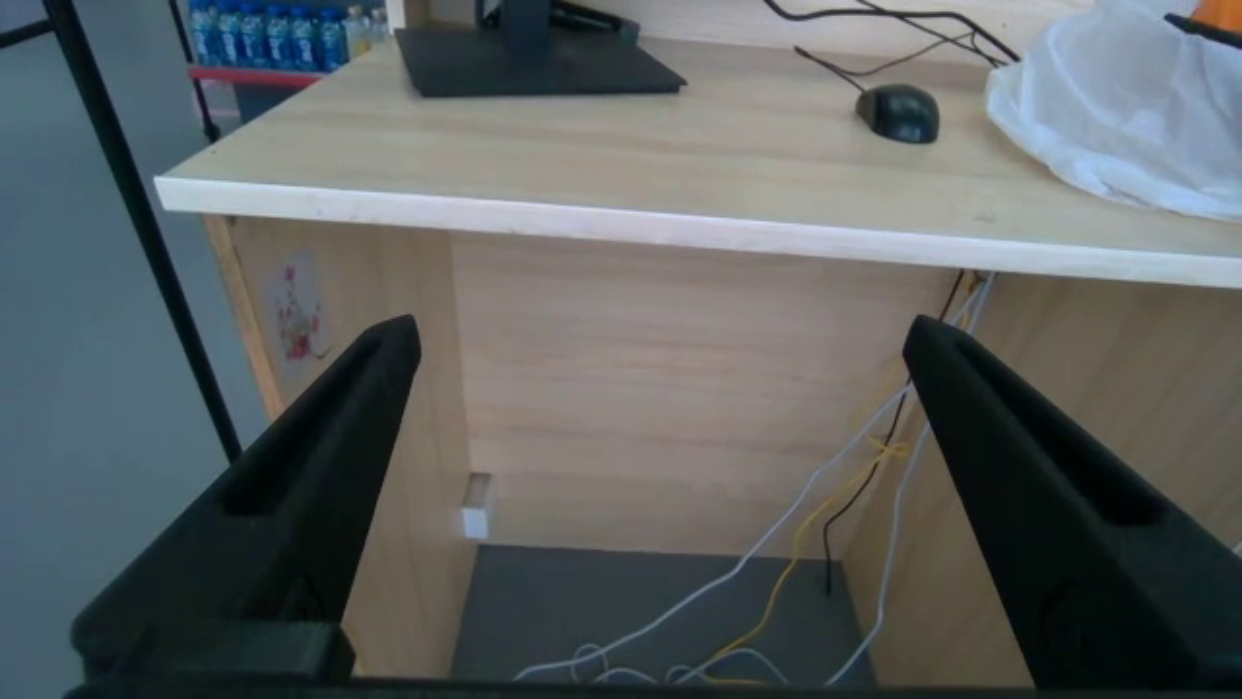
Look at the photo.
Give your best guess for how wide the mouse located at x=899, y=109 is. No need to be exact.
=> Approx. 0.06 metres
